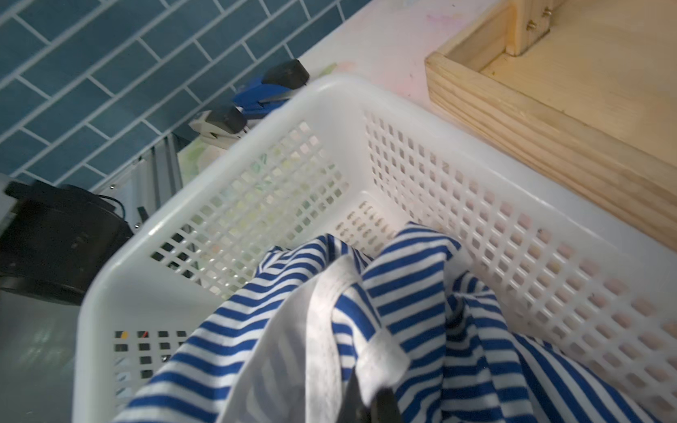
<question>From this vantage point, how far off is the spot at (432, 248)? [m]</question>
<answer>about 0.153 meters</answer>
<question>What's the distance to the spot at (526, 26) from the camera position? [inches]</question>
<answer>about 10.6 inches</answer>
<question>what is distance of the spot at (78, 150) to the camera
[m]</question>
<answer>about 0.500 meters</answer>
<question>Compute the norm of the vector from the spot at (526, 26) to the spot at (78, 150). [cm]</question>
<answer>about 67.1 centimeters</answer>
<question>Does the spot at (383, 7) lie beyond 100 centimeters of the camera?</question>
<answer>no</answer>
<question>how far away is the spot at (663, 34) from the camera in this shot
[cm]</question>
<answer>about 23.0 centimeters</answer>
